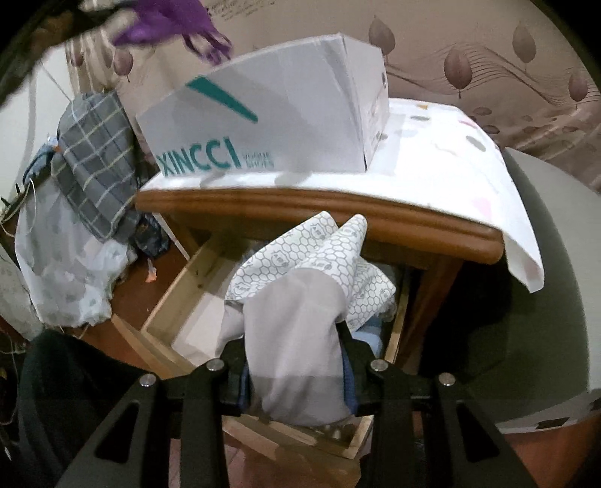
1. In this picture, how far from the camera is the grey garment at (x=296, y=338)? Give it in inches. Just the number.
3.8
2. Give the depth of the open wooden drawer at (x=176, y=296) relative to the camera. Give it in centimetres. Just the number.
37.3
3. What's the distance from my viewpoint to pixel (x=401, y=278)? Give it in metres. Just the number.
0.292
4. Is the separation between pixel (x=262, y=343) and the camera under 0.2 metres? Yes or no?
Yes
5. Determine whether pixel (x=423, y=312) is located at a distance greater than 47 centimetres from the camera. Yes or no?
No
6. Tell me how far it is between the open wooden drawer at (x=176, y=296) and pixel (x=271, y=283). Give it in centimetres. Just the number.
33.2
